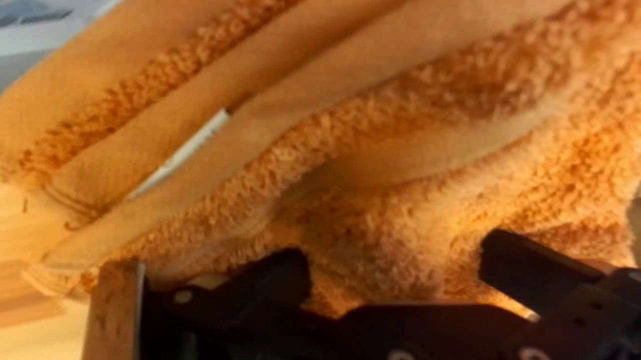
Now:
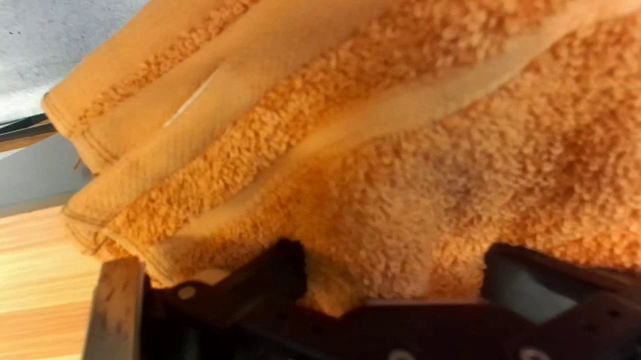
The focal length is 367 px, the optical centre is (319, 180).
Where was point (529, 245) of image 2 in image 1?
moved
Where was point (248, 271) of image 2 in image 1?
on the gripper
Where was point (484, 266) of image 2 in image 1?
moved
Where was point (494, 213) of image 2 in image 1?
moved
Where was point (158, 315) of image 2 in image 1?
on the gripper
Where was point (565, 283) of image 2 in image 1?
on the gripper
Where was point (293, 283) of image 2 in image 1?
on the gripper
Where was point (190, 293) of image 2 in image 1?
on the gripper
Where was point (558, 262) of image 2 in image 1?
on the gripper
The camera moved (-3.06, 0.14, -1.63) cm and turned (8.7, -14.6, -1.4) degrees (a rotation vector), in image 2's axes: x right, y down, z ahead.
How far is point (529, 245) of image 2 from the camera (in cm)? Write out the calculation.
Same point in image 1: it moved, so can't triangulate
Depth by eye ≈ 11.0 cm
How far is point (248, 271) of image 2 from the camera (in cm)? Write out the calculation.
Same point in image 1: it moves with the camera, so can't triangulate
Depth by eye ≈ 10.7 cm
